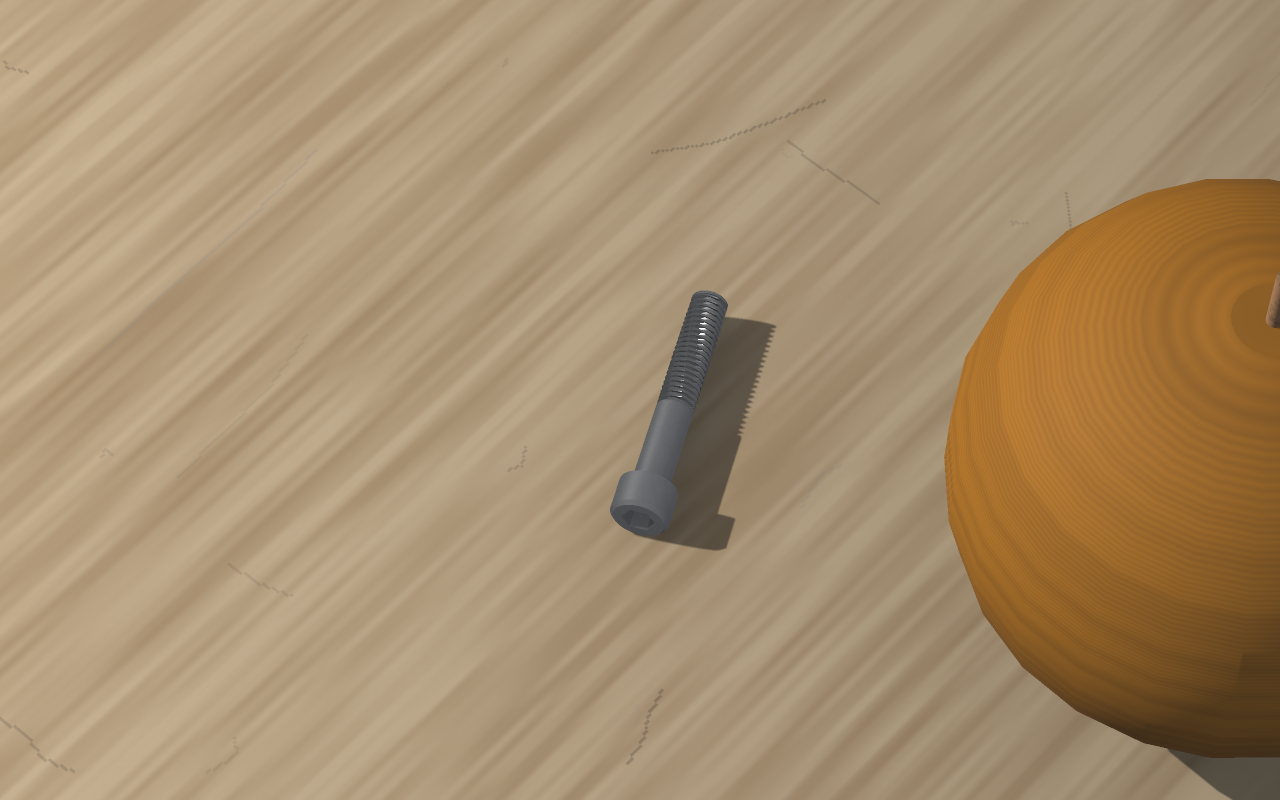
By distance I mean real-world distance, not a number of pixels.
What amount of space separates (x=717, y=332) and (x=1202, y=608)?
11.4 centimetres

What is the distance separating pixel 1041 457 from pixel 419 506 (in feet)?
0.364

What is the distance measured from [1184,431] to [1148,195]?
4.7cm

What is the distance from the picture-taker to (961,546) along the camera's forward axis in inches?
26.77

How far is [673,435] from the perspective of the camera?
72.2 cm

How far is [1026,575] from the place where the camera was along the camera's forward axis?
66.2 cm

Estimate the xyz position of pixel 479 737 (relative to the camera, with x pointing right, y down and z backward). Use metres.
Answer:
(-0.024, 0.050, -0.701)

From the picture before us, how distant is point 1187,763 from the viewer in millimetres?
702

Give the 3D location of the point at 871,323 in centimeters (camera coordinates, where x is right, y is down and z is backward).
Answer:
(3.6, -1.2, -74.2)

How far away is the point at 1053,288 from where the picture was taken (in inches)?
26.29

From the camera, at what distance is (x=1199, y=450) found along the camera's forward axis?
645 millimetres

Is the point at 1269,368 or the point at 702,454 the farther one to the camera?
the point at 702,454

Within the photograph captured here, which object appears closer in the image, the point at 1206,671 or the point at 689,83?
the point at 1206,671

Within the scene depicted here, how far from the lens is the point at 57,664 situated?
0.705 metres

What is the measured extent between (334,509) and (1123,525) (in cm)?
13.4

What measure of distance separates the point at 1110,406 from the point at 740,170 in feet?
0.403

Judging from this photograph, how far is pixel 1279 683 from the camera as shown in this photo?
25.78 inches

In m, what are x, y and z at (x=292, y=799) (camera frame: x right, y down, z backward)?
(-0.051, 0.058, -0.694)

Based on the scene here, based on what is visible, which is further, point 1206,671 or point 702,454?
point 702,454

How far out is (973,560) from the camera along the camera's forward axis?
675 mm

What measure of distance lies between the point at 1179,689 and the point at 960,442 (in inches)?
1.89
